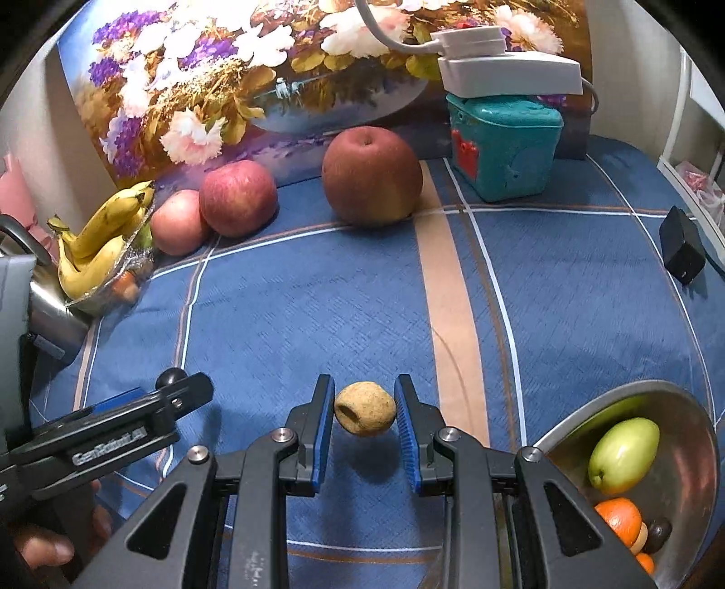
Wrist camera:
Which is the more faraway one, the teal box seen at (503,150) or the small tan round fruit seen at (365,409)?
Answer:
The teal box.
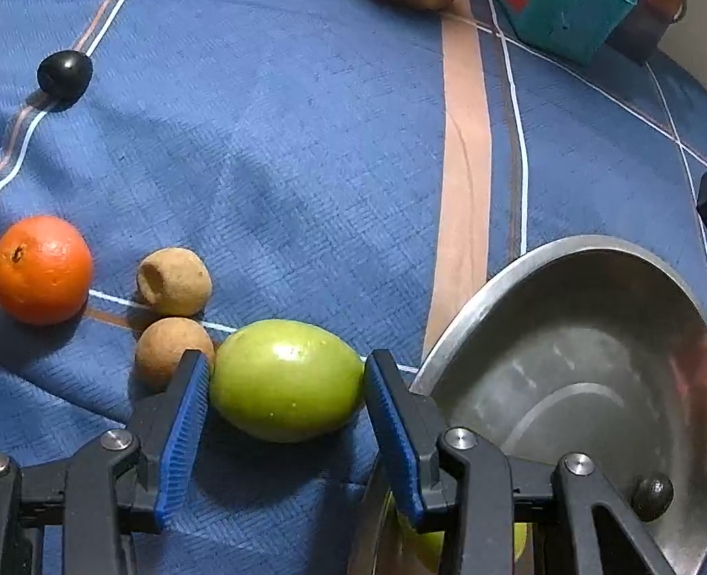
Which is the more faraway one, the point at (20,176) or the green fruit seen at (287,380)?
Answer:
The point at (20,176).
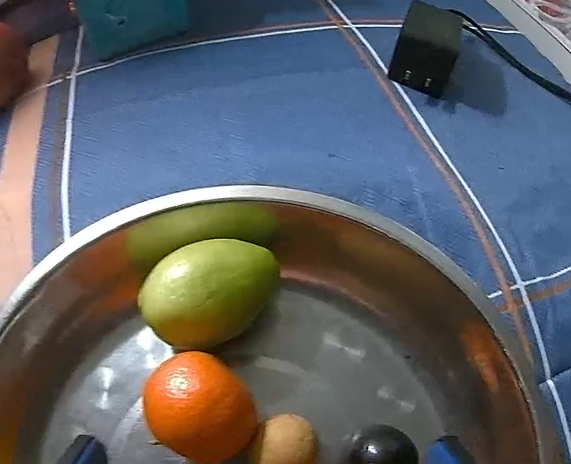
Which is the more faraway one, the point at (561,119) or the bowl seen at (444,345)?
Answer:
The point at (561,119).
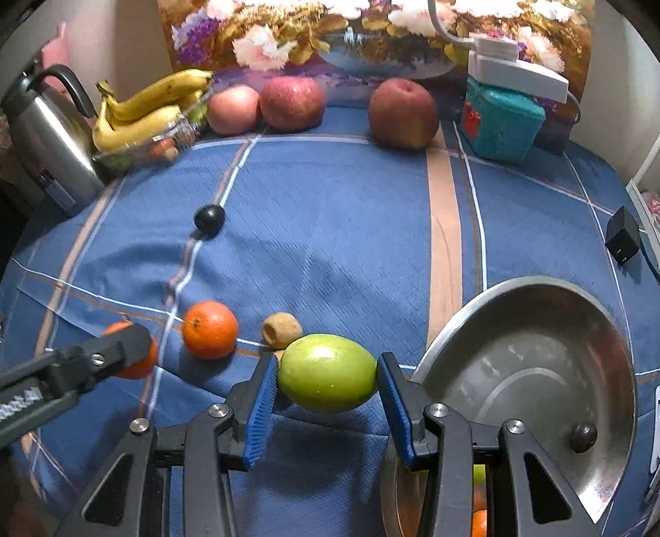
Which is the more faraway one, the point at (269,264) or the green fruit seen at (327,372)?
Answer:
The point at (269,264).
